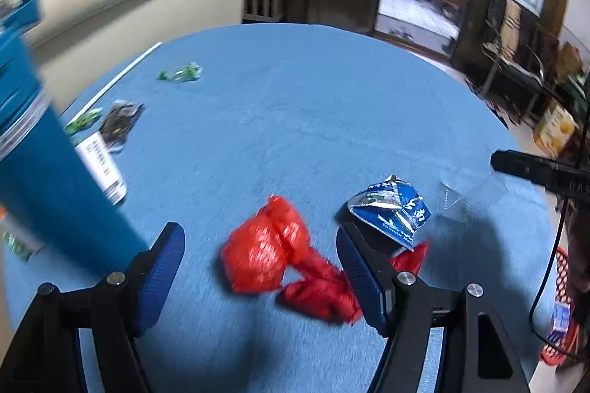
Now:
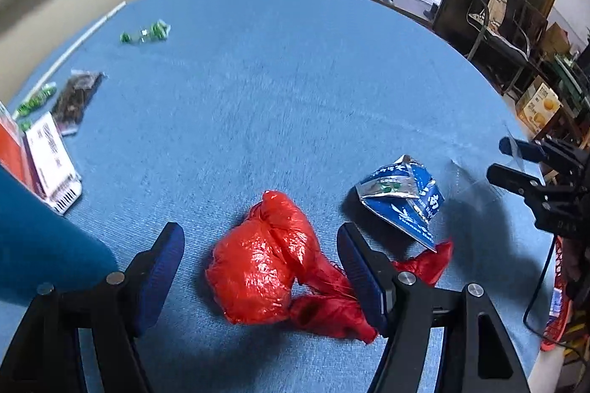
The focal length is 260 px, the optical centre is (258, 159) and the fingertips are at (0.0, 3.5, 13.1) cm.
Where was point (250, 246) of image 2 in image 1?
[255, 231]
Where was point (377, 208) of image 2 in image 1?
[364, 216]
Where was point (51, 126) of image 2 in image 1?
[99, 144]
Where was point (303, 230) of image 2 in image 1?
[296, 222]
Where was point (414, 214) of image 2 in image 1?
[400, 224]
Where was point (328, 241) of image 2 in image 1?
[321, 240]
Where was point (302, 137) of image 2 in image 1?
[307, 162]
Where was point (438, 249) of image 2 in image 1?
[415, 249]
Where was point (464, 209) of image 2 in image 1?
[452, 223]
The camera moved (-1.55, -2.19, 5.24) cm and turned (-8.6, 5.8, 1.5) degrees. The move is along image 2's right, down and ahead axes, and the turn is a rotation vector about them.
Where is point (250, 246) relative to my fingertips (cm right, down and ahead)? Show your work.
In image 1: (255, 231)
Lens distortion: small
Corrected for the turn = (255, 231) rotated by (8.6, -5.8, -1.5) degrees = (230, 191)
Disparity in y = 191 - 246 = -55 px
Pixels from centre = 191 - 159 = 32 px
Depth = (focal length × move down - pixels from centre × move ahead) / disparity = (260 × (-2.19) - 32 × 5.24) / (-55) = (-569.4 - 167.68) / (-55) = -737.08 / (-55) = 13.4 cm
Right of the camera ≈ -0.5 cm
Down from the camera ≈ 4.7 cm
From the fingertips = (right, down, depth) - fingertips = (-0.5, 4.7, 13.4) - (0.0, 3.5, 13.1) = (-0.5, 1.2, 0.3) cm
Is that point where the fingertips would close? maybe
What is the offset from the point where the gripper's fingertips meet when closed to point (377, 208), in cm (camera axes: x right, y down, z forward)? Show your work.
In image 1: (364, 216)
Lens distortion: small
Corrected for the turn = (364, 216) rotated by (8.6, -5.8, -1.5) degrees = (333, 173)
Disparity in x = 333 - 377 = -44 px
Pixels from centre = 333 - 258 = 75 px
Depth = (focal length × move right - pixels from centre × move ahead) / disparity = (260 × (-1.55) - 75 × 5.24) / (-44) = (-403 - 393) / (-44) = -796 / (-44) = 18.1 cm
Right of the camera ≈ 9.1 cm
Down from the camera ≈ 3.7 cm
From the fingertips = (right, down, depth) - fingertips = (9.1, 3.7, 18.1) - (0.0, 3.5, 13.1) = (9.1, 0.2, 5.0) cm
Is that point where the fingertips would close? no
